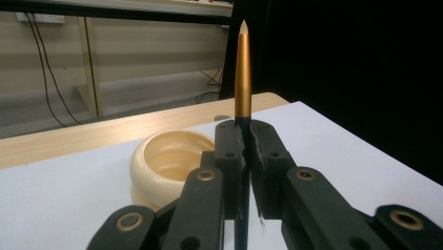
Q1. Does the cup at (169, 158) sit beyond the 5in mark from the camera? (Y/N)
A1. Y.

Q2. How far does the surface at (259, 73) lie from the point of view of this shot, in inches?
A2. Looks like 60.6in.

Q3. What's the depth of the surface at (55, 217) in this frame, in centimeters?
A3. Maybe 25.0cm.

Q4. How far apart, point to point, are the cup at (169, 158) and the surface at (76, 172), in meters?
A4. My estimate is 0.137m.

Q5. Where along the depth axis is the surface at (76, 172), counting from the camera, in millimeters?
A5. Maybe 303mm.

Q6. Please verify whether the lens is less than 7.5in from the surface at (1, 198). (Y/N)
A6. N.

